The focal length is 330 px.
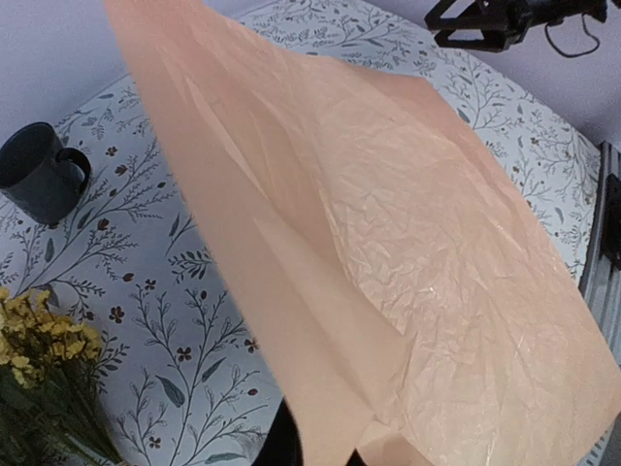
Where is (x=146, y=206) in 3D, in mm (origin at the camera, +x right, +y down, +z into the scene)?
(-175, -24, 329)

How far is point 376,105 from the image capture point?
1.204ft

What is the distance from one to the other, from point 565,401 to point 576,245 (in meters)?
0.21

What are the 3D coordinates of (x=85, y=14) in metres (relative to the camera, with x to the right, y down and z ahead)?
(-0.316, -0.305, 0.328)

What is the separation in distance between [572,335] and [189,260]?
41.9 centimetres

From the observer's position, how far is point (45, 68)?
0.33 m

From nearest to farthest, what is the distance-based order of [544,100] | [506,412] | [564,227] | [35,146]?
[506,412], [35,146], [564,227], [544,100]

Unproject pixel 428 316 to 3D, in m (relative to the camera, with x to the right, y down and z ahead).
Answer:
(0.105, 0.077, 0.268)

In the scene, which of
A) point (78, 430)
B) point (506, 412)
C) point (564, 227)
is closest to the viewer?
point (78, 430)

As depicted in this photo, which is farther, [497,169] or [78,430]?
[497,169]

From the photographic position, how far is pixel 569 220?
36.3 cm

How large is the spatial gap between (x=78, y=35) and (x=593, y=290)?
31.11 inches

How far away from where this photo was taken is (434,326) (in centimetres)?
26.5

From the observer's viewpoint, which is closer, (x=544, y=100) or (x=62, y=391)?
(x=62, y=391)

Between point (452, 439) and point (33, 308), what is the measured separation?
1.284 ft

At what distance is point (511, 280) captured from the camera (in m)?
0.29

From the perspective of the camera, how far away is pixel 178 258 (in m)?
0.30

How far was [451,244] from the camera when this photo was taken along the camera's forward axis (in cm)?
30.6

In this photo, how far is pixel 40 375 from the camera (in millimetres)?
206

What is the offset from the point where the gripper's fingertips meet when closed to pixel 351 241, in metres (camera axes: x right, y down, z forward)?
(0.039, -0.041, 0.197)

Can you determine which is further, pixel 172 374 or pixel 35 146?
pixel 35 146

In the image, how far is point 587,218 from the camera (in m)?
0.37

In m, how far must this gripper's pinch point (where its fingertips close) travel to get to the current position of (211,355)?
0.20

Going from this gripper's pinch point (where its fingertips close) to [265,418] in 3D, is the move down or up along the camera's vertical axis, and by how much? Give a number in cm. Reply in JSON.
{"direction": "down", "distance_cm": 10.6}

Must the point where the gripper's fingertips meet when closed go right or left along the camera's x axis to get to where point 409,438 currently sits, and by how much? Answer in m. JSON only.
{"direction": "right", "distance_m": 0.080}

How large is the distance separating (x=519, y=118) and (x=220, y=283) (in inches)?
20.36

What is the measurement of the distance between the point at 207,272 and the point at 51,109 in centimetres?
37.7
